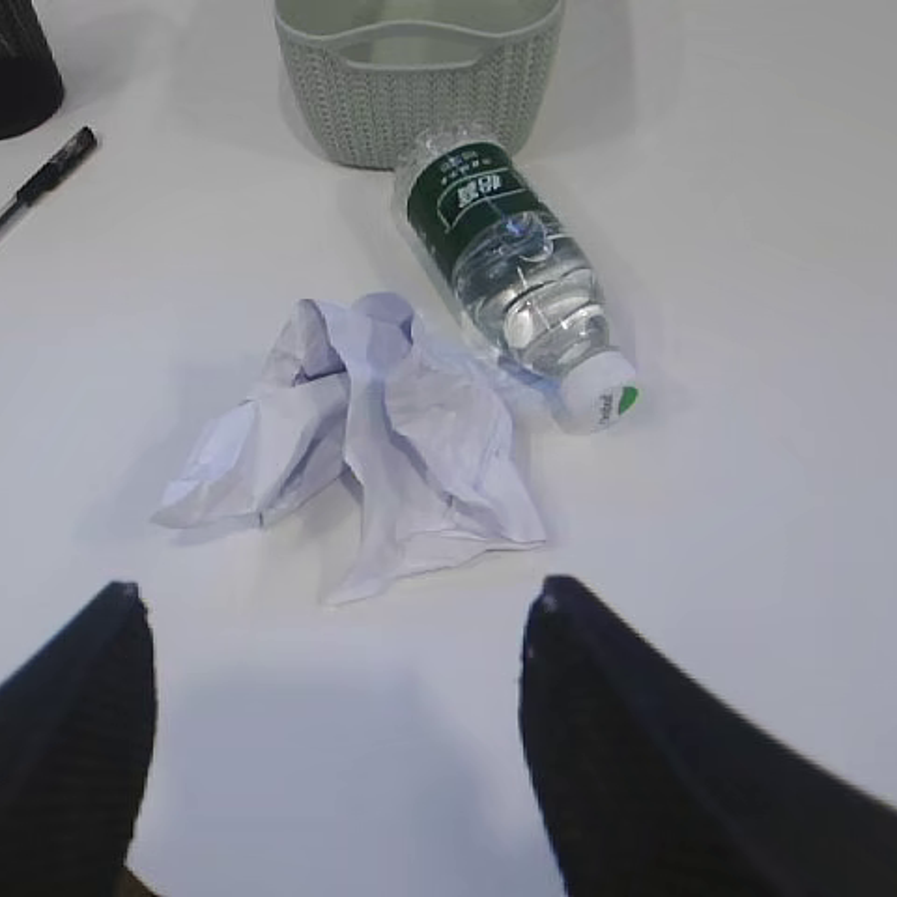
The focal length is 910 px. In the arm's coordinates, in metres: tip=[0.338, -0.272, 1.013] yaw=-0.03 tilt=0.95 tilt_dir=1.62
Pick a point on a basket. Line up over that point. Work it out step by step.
Basket: at (419, 56)
Going straight down, the gripper lands at: (396, 820)
Error right in the image ~ 0.029 m
Error up in the image ~ 0.340 m
Image right, in the arm's axes = (cos(yaw), sin(yaw)) = (cos(-0.03), sin(-0.03)) = (1.000, -0.030)
Image up, in the arm's axes = (-sin(yaw), cos(yaw)) = (0.030, 1.000)
Move = error right * image right + error up * image up = 0.029 * (1.000, -0.030) + 0.340 * (0.030, 1.000) = (0.039, 0.339) m
Goal = tip + move = (0.338, -0.272) + (0.039, 0.339) = (0.377, 0.067) m
Length of the move = sqrt(0.039**2 + 0.339**2) = 0.341 m
Lined up before moving (within 0.02 m)? 0.341 >= 0.02, so no
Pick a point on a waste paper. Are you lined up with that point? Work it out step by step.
Waste paper: at (365, 440)
Going straight down, the gripper lands at: (396, 820)
Error right in the image ~ -0.005 m
Error up in the image ~ 0.135 m
Image right, in the arm's axes = (cos(yaw), sin(yaw)) = (cos(-0.03), sin(-0.03)) = (1.000, -0.030)
Image up, in the arm's axes = (-sin(yaw), cos(yaw)) = (0.030, 1.000)
Move = error right * image right + error up * image up = -0.005 * (1.000, -0.030) + 0.135 * (0.030, 1.000) = (-0.001, 0.135) m
Goal = tip + move = (0.338, -0.272) + (-0.001, 0.135) = (0.337, -0.137) m
Length of the move = sqrt((-0.001)**2 + 0.135**2) = 0.135 m
Lined up (within 0.02 m)? 0.135 >= 0.02, so no
